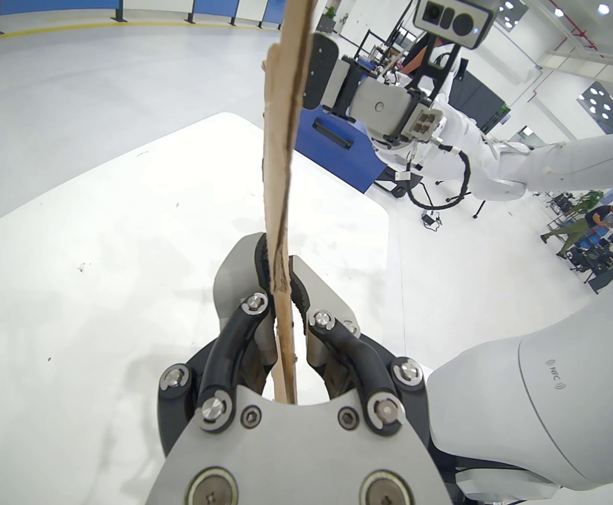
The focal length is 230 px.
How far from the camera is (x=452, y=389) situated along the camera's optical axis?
38.4 centimetres

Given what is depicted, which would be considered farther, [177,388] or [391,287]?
[391,287]

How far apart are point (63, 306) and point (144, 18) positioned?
4.24 metres

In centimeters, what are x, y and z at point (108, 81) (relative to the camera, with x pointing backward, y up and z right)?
(-162.8, 137.3, -146.8)

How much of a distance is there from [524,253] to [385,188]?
9.027ft

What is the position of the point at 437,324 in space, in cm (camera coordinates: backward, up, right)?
(-162.6, -47.9, 100.7)

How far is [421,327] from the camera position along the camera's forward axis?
153.4cm

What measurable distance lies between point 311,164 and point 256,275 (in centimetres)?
66.2

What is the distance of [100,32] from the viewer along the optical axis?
202.1 cm

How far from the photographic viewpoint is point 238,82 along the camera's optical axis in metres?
2.57

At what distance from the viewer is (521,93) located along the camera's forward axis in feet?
14.23

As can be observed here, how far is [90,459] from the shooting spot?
191 millimetres

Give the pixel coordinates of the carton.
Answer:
[280,202]

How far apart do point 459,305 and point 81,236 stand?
2.33 meters

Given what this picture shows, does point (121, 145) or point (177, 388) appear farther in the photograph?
point (121, 145)

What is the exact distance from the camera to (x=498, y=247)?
10.079 feet

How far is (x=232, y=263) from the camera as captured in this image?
11.1 cm

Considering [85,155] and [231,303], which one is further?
[85,155]
